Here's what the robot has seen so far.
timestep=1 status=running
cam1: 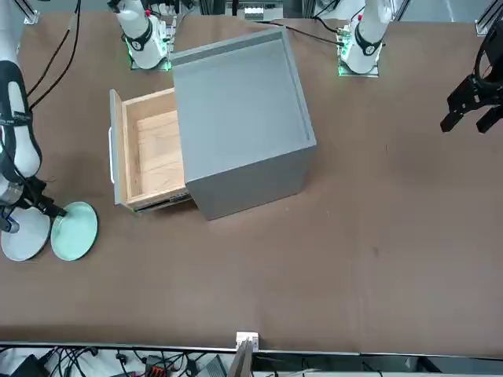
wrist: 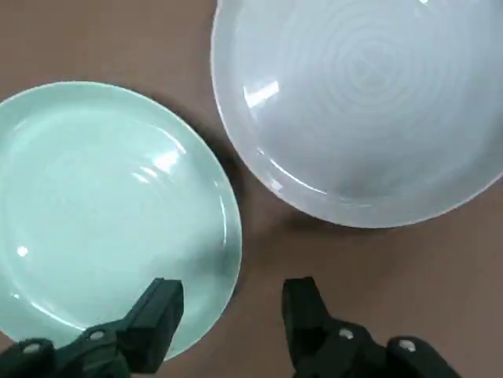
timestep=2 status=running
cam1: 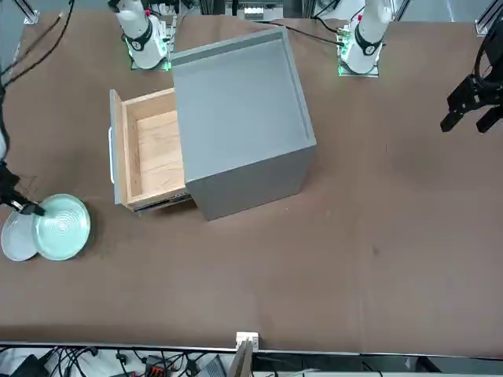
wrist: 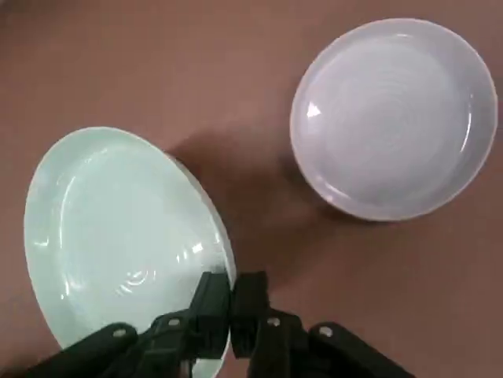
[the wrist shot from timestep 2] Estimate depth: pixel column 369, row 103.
11.7 inches.
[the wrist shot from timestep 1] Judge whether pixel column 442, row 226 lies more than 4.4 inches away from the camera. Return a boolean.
True
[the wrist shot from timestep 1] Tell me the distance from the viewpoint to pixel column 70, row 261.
8.2 inches.
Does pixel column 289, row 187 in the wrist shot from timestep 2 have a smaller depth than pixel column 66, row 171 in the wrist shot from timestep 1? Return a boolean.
False
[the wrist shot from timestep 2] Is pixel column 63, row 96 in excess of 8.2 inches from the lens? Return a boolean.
True
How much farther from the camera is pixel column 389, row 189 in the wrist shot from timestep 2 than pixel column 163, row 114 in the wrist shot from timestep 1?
4.8 inches.
